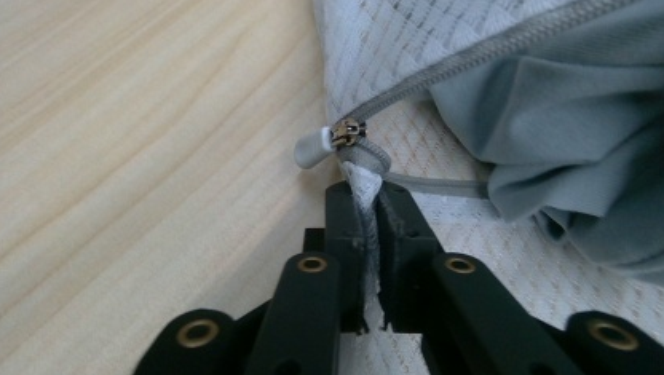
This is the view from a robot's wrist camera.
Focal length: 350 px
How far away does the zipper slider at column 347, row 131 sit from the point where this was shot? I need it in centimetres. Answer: That's 9.1 cm.
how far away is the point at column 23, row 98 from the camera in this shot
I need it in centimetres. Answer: Maybe 12.8 cm.
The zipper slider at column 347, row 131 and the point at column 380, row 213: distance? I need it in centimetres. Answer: It comes to 2.3 cm.
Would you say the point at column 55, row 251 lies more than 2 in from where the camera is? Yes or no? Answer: Yes.
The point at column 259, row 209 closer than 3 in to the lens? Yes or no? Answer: No.
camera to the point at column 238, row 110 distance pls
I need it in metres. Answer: 0.130 m from the camera.
